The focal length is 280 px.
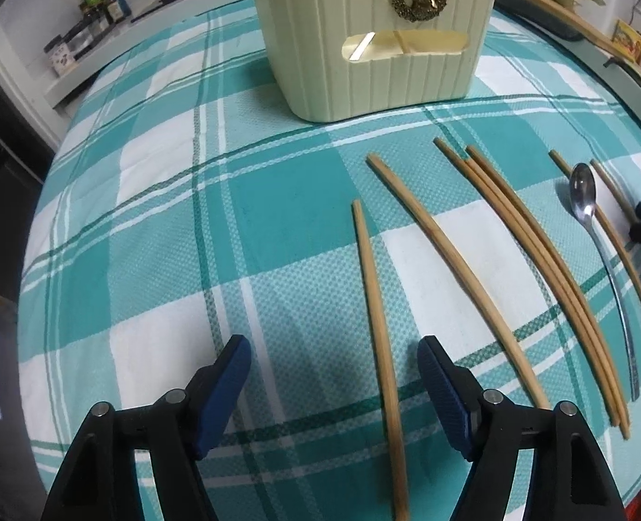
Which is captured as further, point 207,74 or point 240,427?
point 207,74

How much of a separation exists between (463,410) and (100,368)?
0.643 ft

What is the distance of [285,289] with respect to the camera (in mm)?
138

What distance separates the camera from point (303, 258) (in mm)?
144

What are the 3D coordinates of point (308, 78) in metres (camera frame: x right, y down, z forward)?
(-0.008, -0.112, 0.148)

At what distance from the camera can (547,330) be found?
0.364 ft

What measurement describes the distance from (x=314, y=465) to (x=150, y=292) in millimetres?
130

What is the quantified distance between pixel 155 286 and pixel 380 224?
13.4 cm

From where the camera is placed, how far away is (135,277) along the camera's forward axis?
151mm

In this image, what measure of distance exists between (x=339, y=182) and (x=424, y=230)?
0.06m

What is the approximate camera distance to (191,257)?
151 millimetres

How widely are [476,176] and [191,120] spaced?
226mm

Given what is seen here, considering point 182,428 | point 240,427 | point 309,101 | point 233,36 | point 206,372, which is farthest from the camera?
point 233,36

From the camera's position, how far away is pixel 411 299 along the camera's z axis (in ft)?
0.42

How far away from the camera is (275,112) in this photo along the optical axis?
0.19 meters

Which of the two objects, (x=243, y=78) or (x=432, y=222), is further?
(x=243, y=78)

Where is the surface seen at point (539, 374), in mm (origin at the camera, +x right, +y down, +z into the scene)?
(112, 58, 104)

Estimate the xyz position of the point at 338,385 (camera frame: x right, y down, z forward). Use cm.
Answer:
(0.8, 5.6, 11.8)

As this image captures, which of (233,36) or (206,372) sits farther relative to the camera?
(233,36)

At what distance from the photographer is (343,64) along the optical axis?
13.9 cm

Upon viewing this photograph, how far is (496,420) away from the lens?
0.190ft

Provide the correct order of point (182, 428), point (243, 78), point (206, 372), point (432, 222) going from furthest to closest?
1. point (243, 78)
2. point (432, 222)
3. point (206, 372)
4. point (182, 428)

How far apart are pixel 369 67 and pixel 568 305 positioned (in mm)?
186
